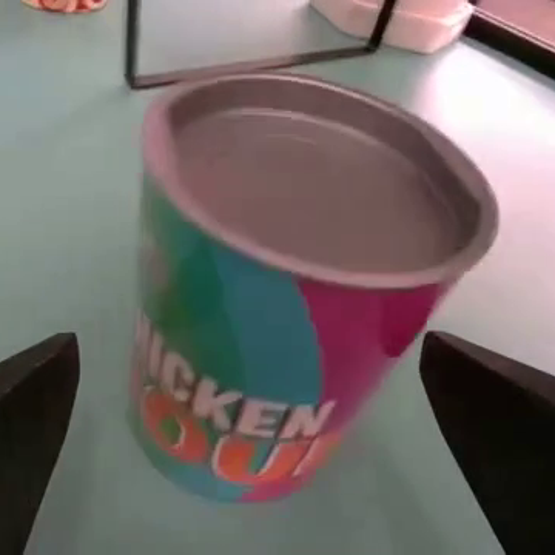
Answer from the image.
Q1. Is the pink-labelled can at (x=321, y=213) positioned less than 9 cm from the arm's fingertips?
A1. yes

